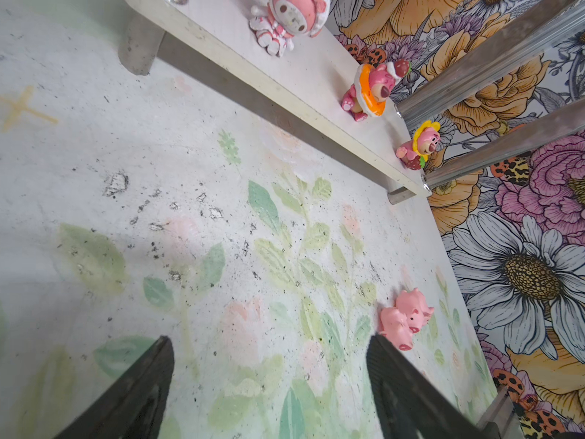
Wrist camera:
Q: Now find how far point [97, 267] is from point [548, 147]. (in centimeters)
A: Around 90.9 centimeters.
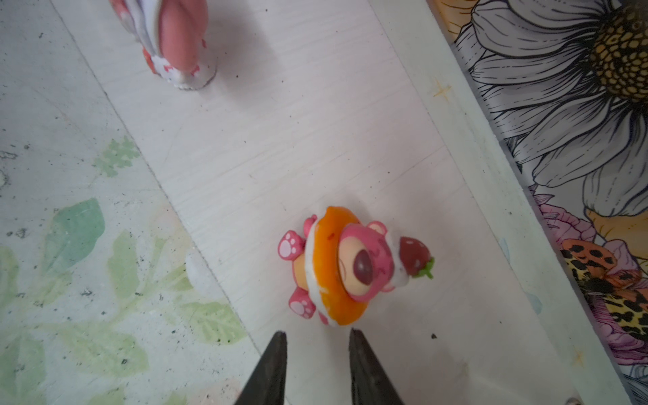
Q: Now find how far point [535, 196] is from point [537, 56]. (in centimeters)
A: Around 17.9 centimeters.
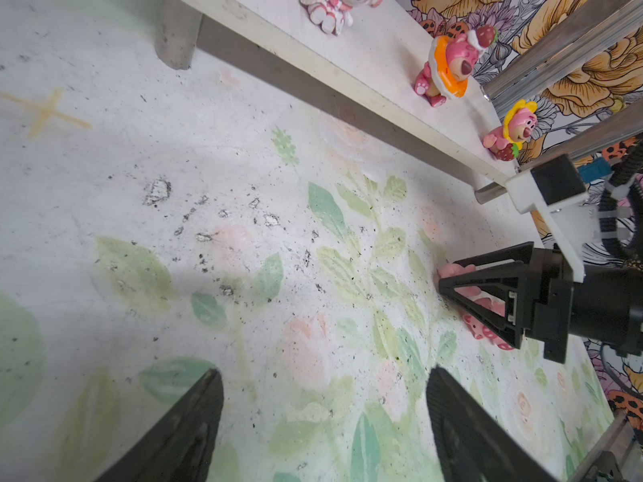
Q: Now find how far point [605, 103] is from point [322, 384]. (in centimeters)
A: Around 87.5 centimeters.
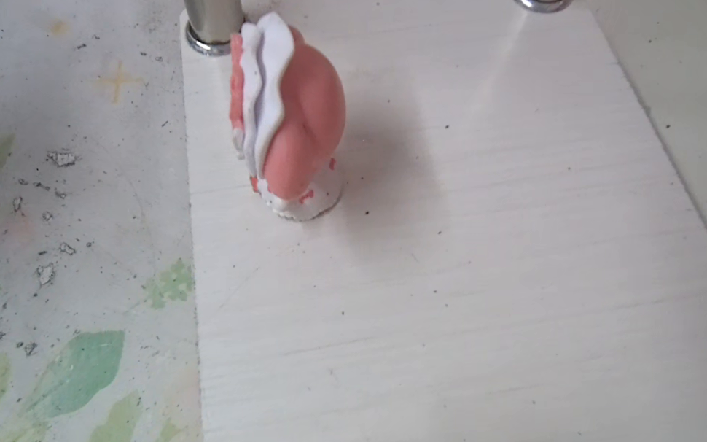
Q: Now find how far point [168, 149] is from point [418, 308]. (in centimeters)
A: Around 18.6 centimeters.
